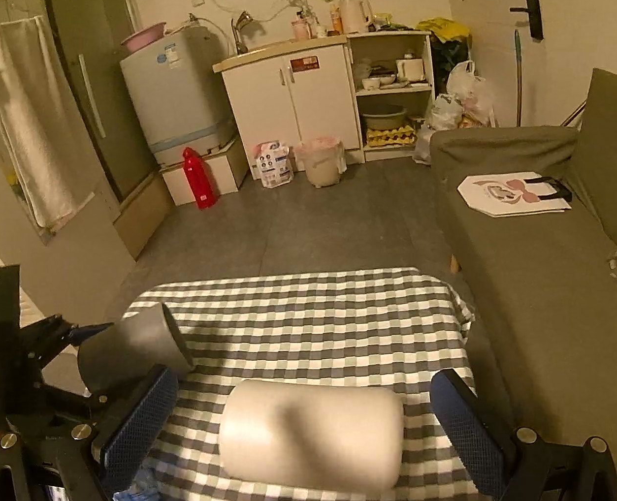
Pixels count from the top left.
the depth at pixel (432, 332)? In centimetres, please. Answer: 24.6 centimetres
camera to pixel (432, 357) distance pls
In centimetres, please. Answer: 22.6 centimetres
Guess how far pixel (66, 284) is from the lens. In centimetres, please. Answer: 94.6 centimetres
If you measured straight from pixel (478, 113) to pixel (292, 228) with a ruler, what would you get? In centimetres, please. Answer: 124.0 centimetres
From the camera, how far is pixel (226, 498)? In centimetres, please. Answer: 16.0 centimetres
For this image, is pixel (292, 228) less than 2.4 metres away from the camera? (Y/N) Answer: Y
